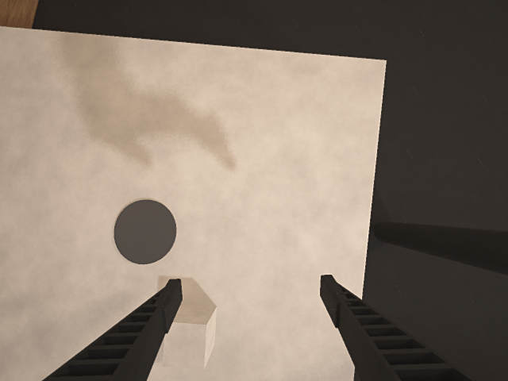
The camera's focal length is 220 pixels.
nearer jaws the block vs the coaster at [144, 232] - the block
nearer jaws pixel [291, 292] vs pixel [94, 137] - pixel [291, 292]
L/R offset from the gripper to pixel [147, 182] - left 16.0 cm
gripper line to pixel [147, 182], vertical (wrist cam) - up 5.0 cm
